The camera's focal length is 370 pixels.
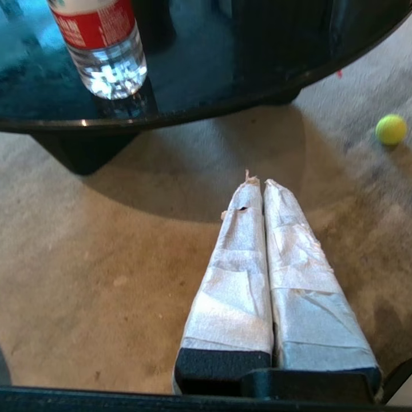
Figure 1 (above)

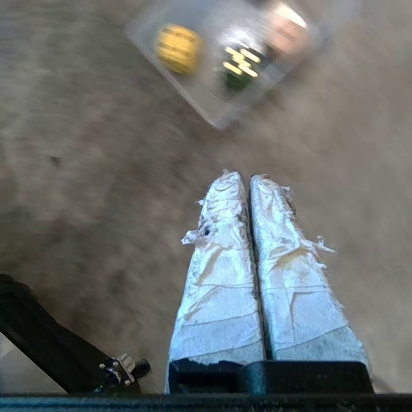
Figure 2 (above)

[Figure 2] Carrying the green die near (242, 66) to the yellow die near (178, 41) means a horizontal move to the left in the frame.
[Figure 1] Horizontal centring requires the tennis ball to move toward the left.
